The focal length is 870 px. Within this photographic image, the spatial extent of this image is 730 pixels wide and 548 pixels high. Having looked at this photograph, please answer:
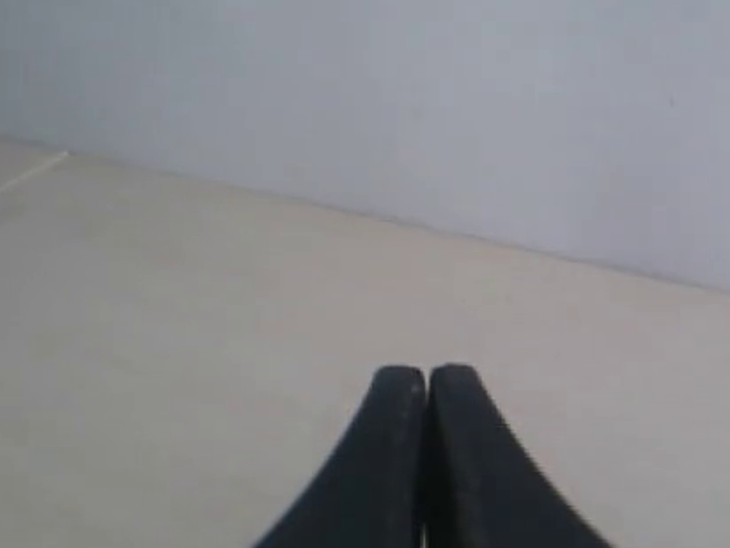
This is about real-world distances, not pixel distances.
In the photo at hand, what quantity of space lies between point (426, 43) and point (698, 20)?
8.20 inches

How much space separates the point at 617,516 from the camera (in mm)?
540

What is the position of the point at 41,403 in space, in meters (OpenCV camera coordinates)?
(-0.226, 0.089, 0.647)

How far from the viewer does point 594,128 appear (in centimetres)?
65.3

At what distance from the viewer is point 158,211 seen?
85.2cm

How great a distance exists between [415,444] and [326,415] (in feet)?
1.674

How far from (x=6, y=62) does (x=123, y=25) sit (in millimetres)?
186

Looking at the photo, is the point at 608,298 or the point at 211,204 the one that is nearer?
the point at 608,298

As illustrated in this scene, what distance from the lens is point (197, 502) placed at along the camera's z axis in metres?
0.559

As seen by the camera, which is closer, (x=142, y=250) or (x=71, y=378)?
(x=71, y=378)

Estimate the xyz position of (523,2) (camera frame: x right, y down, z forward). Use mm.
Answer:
(115, -197, 614)

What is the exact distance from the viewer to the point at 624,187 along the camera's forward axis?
67.3cm

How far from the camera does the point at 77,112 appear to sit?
0.929 metres

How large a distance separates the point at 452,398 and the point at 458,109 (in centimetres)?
61.3

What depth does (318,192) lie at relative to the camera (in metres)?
0.831

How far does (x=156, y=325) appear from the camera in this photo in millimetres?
704

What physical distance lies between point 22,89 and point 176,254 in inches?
12.25

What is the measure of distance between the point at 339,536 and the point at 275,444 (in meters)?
0.518

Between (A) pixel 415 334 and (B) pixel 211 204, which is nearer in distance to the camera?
(A) pixel 415 334

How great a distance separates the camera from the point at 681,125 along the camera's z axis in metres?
0.619

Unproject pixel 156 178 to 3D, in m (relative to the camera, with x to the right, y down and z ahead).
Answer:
(-0.213, -0.099, 0.910)
